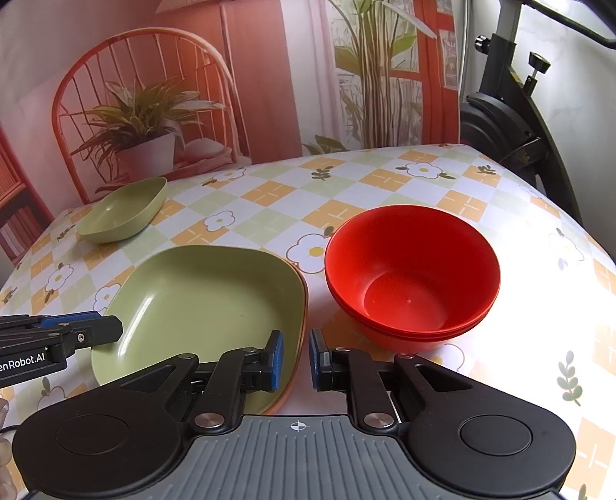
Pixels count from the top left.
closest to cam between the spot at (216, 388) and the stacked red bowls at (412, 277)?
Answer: The spot at (216, 388).
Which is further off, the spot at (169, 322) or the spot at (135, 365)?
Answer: The spot at (169, 322).
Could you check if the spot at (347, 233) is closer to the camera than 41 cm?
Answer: Yes.
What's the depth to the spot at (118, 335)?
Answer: Around 16.2 cm.
